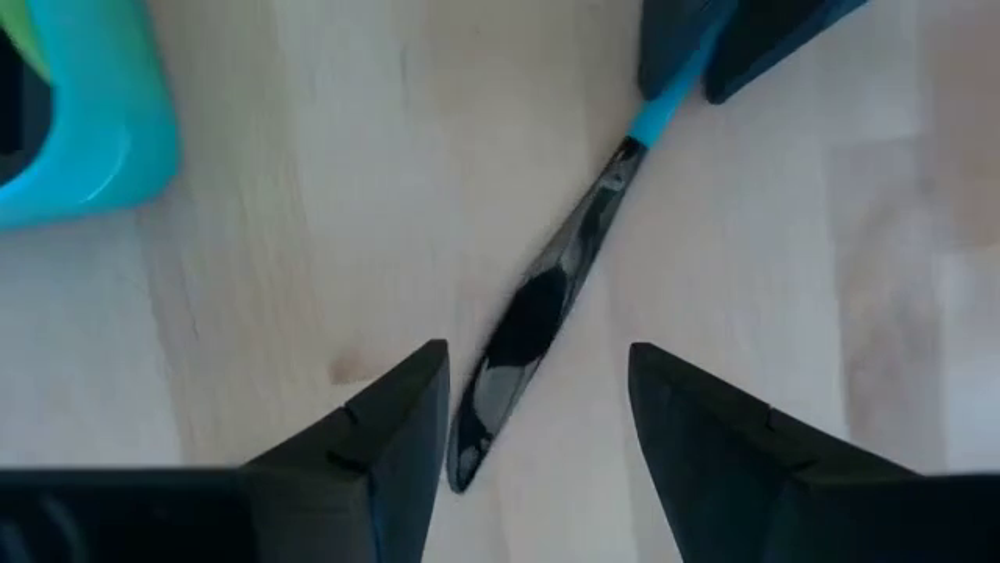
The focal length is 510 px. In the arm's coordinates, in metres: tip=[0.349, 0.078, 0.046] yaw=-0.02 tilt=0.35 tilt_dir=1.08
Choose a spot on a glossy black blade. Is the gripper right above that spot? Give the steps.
Glossy black blade: at (532, 332)
Going straight down, the gripper lands at: (500, 328)
Error right in the image: about 0.010 m
Error up in the image: about -0.001 m
Image right, in the arm's axes = (cos(yaw), sin(yaw)) = (cos(-0.02), sin(-0.02)) = (1.000, -0.020)
Image up, in the arm's axes = (-sin(yaw), cos(yaw)) = (0.020, 1.000)
Move = error right * image right + error up * image up = 0.010 * (1.000, -0.020) + (-0.001) * (0.020, 1.000) = (0.010, -0.001) m
New position = tip + move = (0.349, 0.078) + (0.010, -0.001) = (0.359, 0.077) m
Distance to move = sqrt(0.010^2 + (-0.001)^2) = 0.010 m
Lined up (within 0.02 m)? 0.010 < 0.02, so yes
